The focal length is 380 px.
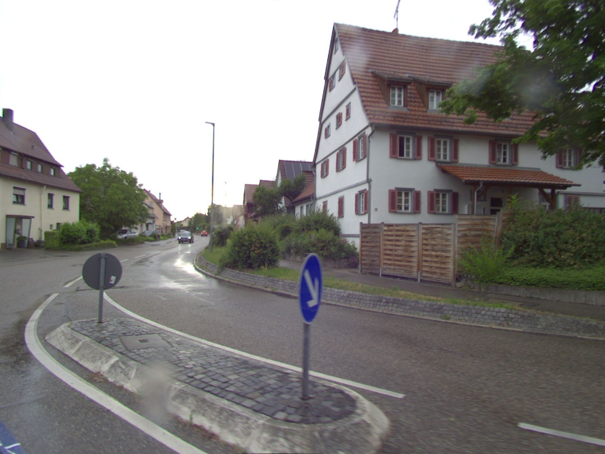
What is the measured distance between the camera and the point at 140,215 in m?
45.5

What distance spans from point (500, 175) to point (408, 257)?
6.75 m

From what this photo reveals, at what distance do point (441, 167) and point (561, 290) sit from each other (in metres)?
8.61

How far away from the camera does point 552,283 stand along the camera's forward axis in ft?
32.6

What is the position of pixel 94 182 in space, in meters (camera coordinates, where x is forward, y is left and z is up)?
(40.41, 23.01, 4.82)

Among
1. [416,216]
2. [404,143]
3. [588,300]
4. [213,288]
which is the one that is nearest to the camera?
[588,300]

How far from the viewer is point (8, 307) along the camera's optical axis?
8.04 metres

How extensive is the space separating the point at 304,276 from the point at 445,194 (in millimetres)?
8768

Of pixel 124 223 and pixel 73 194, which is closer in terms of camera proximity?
pixel 73 194

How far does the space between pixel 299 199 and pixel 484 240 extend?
20.0 metres

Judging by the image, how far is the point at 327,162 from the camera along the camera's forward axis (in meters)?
23.0

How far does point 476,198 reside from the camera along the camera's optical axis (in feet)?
52.3

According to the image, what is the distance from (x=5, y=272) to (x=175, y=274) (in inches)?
265

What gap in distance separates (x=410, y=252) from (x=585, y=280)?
4745 millimetres

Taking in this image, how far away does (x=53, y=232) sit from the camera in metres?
31.3

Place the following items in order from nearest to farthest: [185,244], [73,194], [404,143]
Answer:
[404,143]
[73,194]
[185,244]

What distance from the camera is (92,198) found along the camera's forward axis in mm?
40375

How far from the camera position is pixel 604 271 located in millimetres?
9583

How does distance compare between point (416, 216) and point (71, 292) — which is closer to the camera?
point (71, 292)

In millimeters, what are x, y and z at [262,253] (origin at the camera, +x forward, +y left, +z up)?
(14333, 1527, -971)

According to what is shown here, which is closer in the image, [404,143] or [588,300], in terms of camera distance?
[588,300]

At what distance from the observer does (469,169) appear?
17.2m

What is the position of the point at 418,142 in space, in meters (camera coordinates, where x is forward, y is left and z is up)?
(17.30, -5.20, 3.70)
